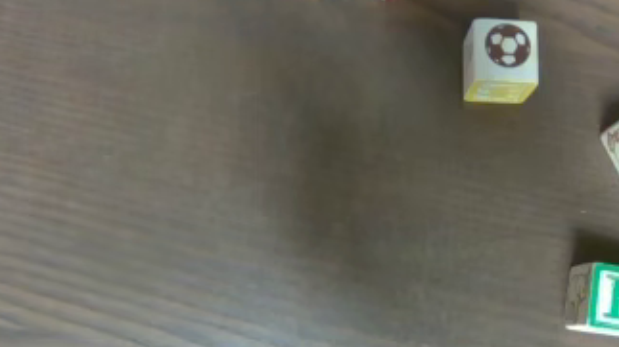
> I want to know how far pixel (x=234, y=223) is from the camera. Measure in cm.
30
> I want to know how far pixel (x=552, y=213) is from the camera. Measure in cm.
29
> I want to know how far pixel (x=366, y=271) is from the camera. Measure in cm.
29
